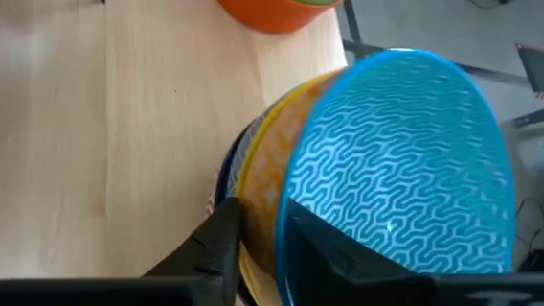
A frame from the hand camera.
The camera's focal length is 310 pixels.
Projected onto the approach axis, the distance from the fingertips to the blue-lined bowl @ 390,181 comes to 1.7 in.
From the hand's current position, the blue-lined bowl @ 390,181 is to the right.
